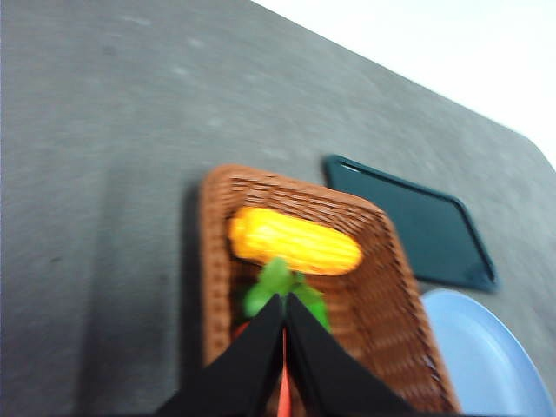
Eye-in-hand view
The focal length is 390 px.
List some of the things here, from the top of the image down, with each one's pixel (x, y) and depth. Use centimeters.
1. yellow corn: [259, 235], 30.1 cm
2. dark green tray: [440, 238], 54.1 cm
3. brown basket: [376, 313], 35.6 cm
4. light blue plate: [491, 373], 44.1 cm

